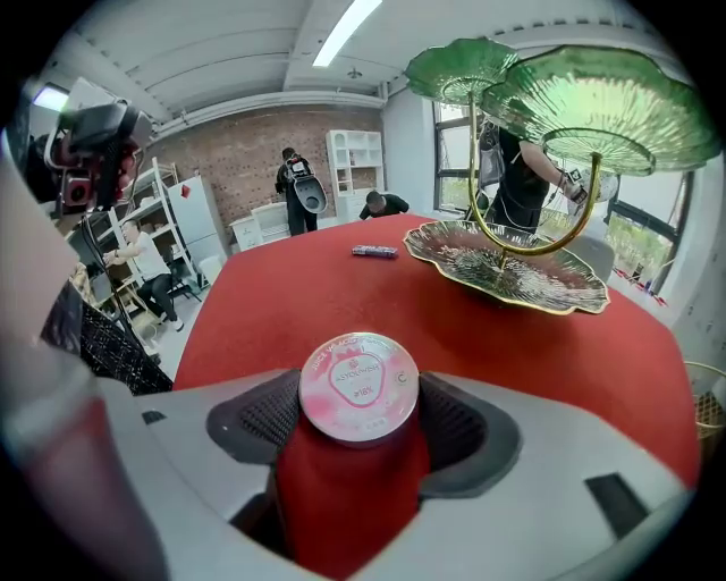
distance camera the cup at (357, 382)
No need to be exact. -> 8 centimetres
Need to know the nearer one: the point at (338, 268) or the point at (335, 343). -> The point at (335, 343)
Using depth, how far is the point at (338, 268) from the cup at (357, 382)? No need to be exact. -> 20 centimetres
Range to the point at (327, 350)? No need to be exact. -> 9 centimetres
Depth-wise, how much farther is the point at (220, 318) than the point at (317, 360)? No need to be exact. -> 9 centimetres
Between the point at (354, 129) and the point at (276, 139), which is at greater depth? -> The point at (354, 129)
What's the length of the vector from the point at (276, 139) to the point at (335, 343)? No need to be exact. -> 358 centimetres
